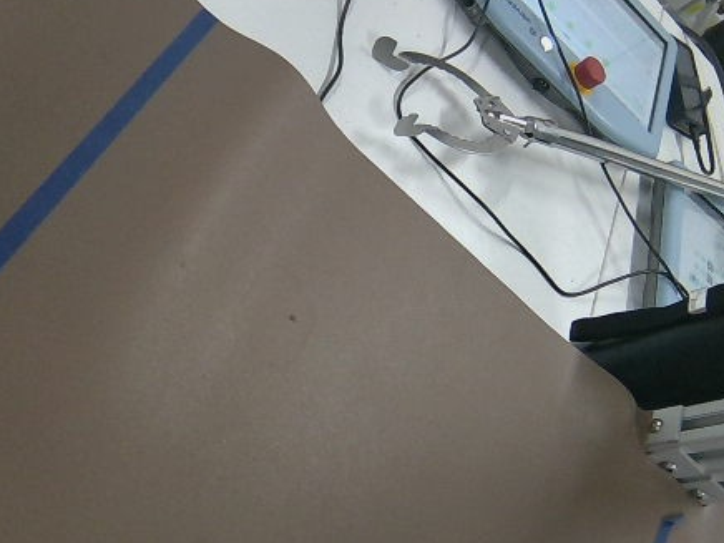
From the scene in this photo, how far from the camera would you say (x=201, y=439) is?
317 mm

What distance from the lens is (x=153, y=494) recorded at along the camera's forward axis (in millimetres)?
296

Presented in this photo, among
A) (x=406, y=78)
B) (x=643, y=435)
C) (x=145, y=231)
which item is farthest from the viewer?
(x=406, y=78)

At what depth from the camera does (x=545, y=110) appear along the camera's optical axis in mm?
773

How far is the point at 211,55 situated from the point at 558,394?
0.909 ft

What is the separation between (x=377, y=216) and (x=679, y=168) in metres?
0.497

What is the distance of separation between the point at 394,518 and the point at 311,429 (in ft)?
0.196

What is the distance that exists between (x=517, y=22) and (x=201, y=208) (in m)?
0.486

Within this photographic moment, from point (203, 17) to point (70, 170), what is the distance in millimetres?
122

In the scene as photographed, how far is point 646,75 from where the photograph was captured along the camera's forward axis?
2.839 feet

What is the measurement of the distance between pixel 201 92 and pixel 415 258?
0.147 m

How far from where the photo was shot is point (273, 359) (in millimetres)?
352

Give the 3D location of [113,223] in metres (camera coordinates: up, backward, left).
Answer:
(0.021, -0.325, 0.106)

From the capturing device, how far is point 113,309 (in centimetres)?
31.2

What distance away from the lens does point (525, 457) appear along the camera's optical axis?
0.432 metres

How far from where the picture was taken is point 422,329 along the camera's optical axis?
1.368 feet

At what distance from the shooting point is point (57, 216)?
31.0 centimetres

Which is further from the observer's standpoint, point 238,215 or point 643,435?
point 643,435

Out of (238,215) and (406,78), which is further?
(406,78)

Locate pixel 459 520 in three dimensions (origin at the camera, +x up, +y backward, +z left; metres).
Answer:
(-0.125, -0.388, -0.048)

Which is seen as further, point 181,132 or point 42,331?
point 181,132

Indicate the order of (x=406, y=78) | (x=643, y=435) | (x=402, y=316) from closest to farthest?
1. (x=402, y=316)
2. (x=643, y=435)
3. (x=406, y=78)

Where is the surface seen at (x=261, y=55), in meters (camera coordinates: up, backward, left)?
(0.115, -0.409, 0.053)
